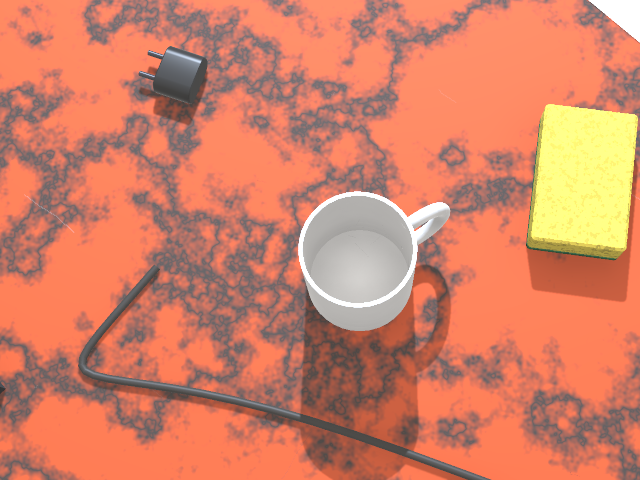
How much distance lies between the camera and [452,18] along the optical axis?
92.4cm

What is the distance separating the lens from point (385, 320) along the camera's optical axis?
0.849 m

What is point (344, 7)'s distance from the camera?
0.931m

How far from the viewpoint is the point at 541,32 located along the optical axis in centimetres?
91.8

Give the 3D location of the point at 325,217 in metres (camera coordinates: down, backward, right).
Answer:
(-0.016, -0.813, 0.004)

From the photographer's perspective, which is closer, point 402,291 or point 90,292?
point 402,291

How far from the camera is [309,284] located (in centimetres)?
78.0

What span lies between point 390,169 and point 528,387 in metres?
0.201

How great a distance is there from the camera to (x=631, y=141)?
85.8 centimetres

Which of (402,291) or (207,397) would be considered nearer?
(402,291)

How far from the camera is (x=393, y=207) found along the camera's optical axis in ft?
2.570

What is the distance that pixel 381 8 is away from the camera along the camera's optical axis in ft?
3.049

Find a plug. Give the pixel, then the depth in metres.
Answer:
(178, 74), 0.900 metres

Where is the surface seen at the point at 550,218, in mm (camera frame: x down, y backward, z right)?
(-16, -846, 173)

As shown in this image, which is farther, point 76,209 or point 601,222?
point 76,209

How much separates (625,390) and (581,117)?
8.25 inches

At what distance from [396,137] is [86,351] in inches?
11.64

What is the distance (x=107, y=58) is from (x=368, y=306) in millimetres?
328
